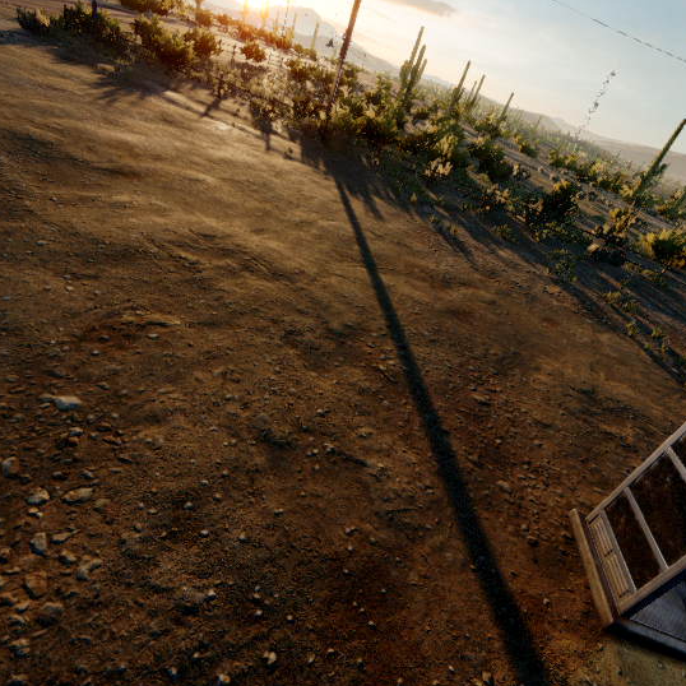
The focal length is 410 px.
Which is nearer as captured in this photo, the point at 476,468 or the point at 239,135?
the point at 476,468

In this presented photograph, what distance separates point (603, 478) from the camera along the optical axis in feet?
17.6

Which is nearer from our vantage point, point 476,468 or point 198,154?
point 476,468

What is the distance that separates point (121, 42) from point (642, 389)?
2321 centimetres

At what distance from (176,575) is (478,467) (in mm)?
3294

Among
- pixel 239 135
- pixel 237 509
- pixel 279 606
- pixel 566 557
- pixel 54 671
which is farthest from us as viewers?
pixel 239 135

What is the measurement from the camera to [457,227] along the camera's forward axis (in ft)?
40.9

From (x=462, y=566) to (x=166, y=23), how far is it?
51.6 meters

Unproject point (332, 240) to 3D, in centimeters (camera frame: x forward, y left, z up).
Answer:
(884, 23, 227)

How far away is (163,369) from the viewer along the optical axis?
4490 millimetres

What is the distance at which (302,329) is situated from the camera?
584cm

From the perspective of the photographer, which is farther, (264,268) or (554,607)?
(264,268)

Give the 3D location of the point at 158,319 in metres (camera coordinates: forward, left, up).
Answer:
(5.07, 2.25, 0.30)

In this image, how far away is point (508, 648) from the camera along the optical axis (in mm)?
3302

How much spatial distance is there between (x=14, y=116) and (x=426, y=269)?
9133mm

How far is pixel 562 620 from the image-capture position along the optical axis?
362 centimetres

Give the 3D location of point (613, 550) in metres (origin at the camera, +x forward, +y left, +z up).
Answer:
(3.96, -2.62, -1.99)

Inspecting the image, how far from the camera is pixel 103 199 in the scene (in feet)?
22.9

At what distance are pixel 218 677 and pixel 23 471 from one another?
2102 mm

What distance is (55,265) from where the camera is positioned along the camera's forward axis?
525 cm

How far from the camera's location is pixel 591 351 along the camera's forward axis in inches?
343

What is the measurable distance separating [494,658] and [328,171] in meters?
13.3

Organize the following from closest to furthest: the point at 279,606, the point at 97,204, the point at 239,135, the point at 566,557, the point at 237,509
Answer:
the point at 279,606
the point at 237,509
the point at 566,557
the point at 97,204
the point at 239,135
